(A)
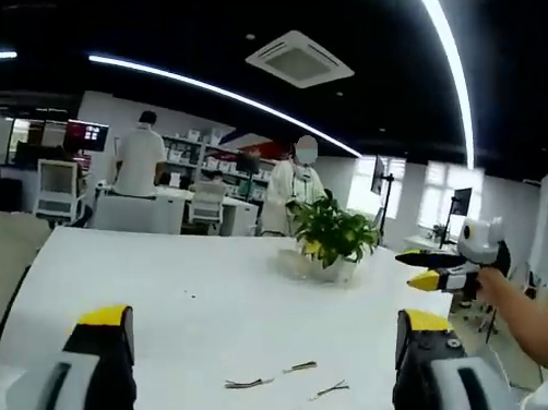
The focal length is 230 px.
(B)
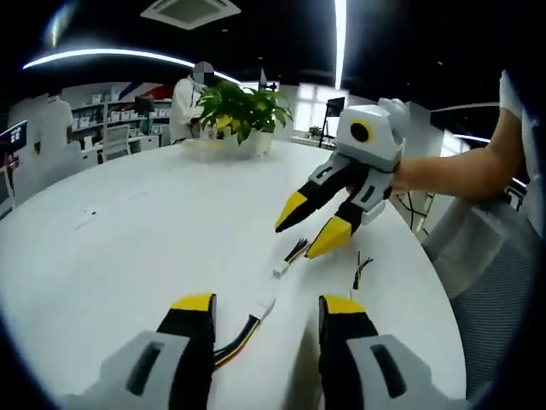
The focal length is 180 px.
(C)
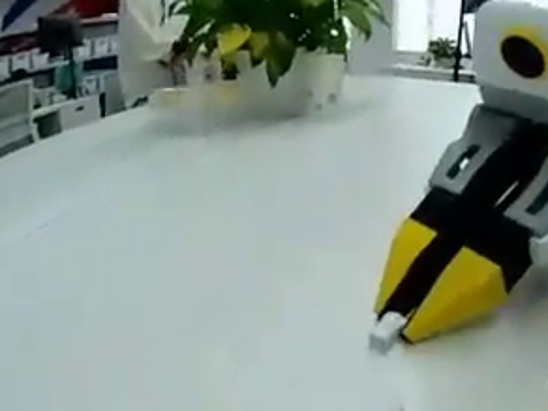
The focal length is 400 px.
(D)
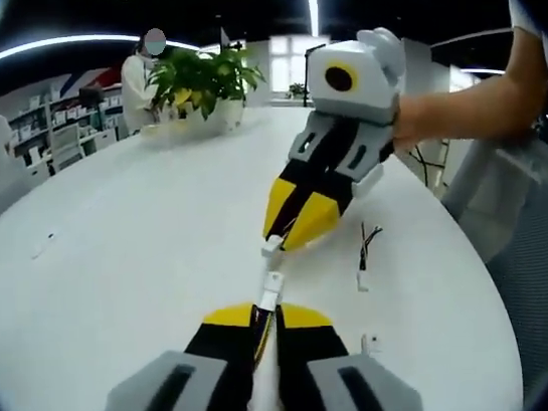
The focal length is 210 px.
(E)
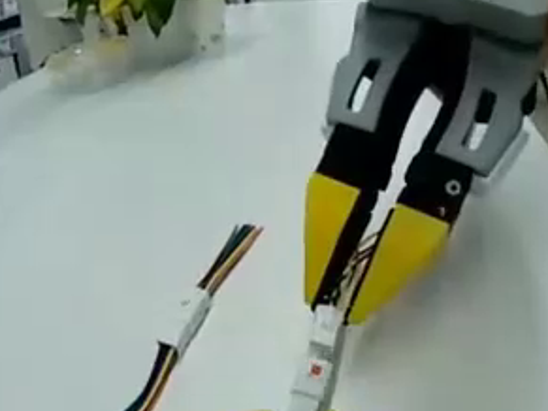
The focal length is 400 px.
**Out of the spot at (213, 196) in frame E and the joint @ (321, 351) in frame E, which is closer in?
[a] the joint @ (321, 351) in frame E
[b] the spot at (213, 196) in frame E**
[a]

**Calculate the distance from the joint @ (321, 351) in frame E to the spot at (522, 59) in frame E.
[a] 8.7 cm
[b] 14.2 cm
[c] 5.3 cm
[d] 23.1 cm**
[b]

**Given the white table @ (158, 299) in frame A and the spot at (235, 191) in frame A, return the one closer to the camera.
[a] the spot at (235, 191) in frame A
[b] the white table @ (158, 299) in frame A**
[b]

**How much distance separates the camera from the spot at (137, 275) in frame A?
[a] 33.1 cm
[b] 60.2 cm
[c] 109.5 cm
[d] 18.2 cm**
[b]

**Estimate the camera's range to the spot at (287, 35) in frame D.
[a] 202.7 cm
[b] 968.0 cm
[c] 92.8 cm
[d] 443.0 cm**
[d]

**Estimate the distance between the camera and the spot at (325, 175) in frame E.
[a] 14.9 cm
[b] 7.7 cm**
[a]

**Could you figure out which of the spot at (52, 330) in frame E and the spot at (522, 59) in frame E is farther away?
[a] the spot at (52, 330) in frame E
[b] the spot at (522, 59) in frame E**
[a]

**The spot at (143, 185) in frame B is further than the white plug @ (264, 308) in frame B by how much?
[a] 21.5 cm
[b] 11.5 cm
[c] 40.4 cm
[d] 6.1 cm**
[a]

